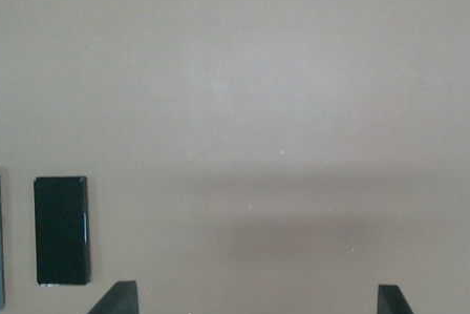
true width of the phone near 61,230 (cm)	7.7
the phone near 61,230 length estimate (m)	0.158
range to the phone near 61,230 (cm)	57.9
